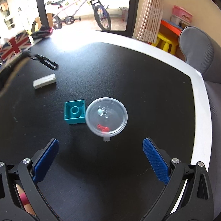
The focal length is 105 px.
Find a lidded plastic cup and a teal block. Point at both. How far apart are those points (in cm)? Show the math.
Lidded plastic cup: pixel (107, 119), depth ≈ 14.7 cm
Teal block: pixel (75, 114), depth ≈ 15.2 cm
Difference across the image ≈ 4.7 cm
Depth difference = 15.2 − 14.7 = 0.5 cm
Total distance = √(difference across the image² + depth difference²) = √(4.7² + 0.5²) = 4.7 cm
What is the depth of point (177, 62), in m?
0.26
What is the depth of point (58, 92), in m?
0.20
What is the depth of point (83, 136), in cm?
15.8
